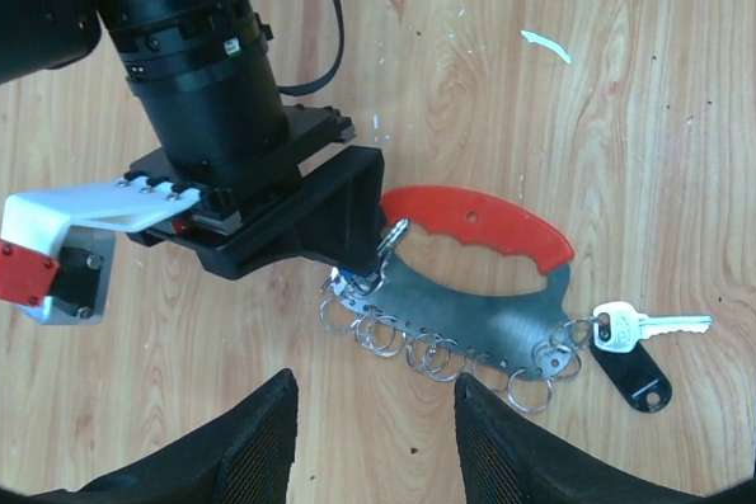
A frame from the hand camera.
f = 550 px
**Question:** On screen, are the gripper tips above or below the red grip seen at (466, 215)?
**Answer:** below

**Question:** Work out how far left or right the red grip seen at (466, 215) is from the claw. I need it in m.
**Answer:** right: 0.050 m

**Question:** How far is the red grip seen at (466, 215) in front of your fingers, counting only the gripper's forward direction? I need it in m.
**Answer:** 0.162 m

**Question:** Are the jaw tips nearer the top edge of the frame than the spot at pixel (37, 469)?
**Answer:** yes

